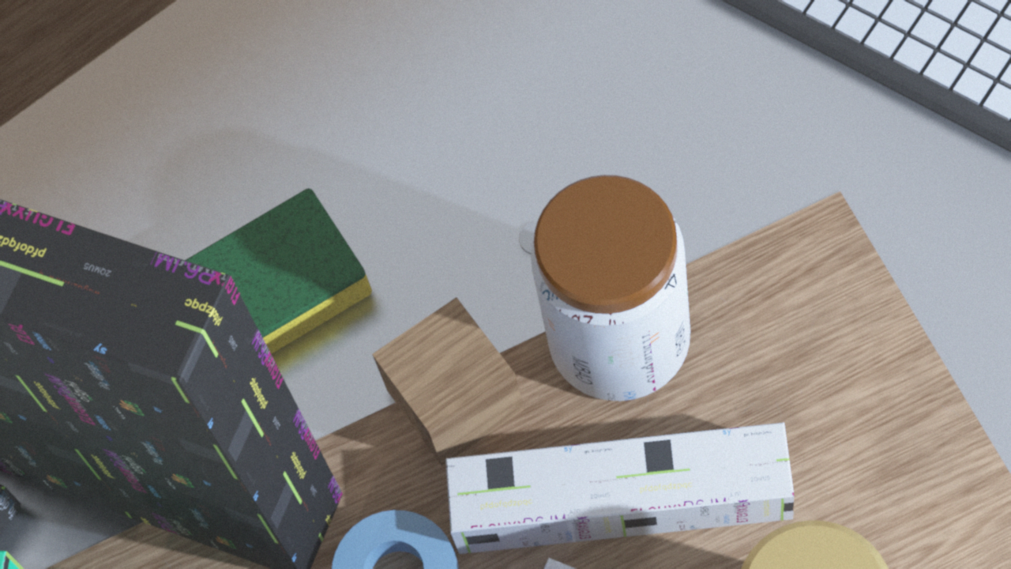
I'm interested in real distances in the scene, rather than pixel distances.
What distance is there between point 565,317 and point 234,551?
0.737ft

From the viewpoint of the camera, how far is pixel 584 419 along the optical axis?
4.129ft

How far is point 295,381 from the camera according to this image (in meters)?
1.29

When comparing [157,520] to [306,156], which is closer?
[157,520]

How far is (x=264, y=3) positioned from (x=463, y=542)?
36.6 cm

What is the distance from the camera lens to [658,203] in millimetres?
1159

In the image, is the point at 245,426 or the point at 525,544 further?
the point at 525,544

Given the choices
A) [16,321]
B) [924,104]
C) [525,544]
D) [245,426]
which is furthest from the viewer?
[924,104]

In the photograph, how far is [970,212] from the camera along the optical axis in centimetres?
128.6

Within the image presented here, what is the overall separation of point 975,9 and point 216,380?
534 millimetres

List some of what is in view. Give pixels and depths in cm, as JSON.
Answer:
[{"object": "block", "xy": [449, 381], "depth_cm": 121.6}, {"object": "jar", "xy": [612, 287], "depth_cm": 114.3}]

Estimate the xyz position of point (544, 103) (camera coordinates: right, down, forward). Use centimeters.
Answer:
(2.2, -10.4, 133.9)

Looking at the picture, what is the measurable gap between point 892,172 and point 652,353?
0.641 feet

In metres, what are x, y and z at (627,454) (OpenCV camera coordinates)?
(0.063, 0.088, 1.206)

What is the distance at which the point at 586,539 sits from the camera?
4.029 feet

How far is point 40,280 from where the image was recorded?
3.262ft

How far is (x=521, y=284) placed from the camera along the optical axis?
1.29 meters

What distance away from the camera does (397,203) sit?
132.3 centimetres
